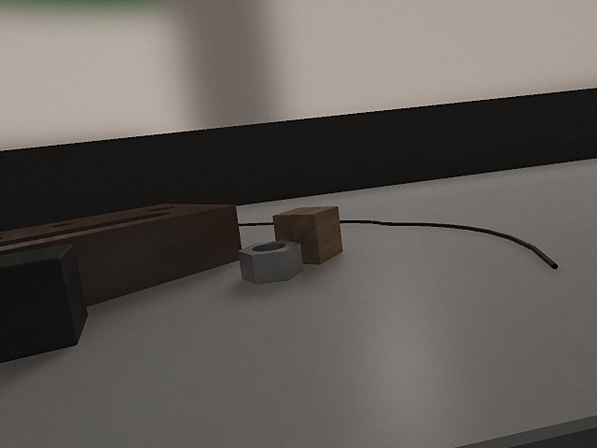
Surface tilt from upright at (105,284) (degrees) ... 0
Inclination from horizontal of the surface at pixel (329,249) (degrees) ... 90
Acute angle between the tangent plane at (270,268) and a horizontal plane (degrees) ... 90
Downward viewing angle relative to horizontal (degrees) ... 9
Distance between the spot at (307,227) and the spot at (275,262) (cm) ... 5
